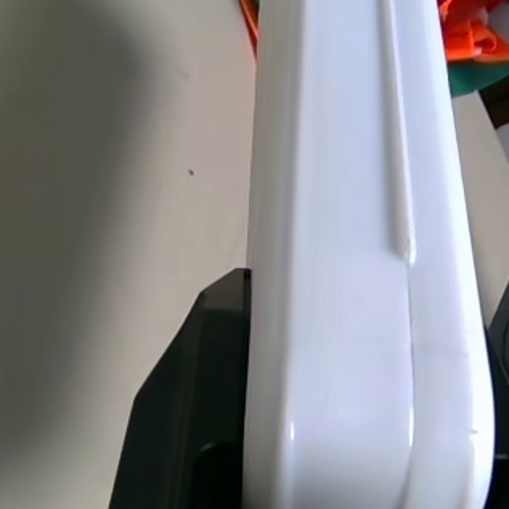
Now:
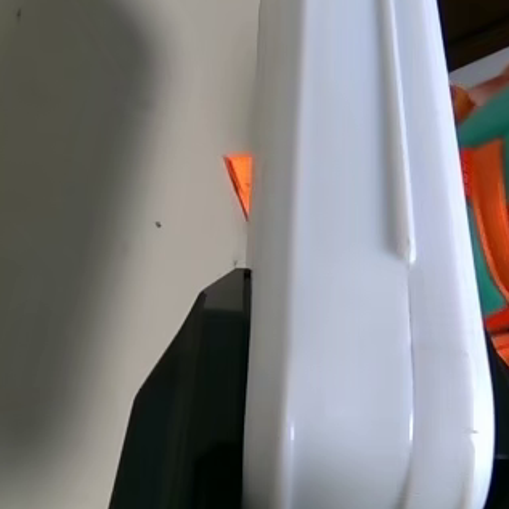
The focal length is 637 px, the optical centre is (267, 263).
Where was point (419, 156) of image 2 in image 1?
moved
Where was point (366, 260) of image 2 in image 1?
moved
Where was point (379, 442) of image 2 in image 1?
moved
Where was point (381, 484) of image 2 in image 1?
moved
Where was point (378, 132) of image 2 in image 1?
moved
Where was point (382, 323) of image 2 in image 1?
moved
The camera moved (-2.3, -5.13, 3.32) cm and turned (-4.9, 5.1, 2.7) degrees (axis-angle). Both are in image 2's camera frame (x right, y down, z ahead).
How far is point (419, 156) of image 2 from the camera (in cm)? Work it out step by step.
Same point in image 1: it moved, so can't triangulate
Depth by eye ≈ 9.7 cm
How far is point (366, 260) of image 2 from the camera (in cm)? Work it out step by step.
Same point in image 1: it moved, so can't triangulate
Depth by eye ≈ 8.8 cm
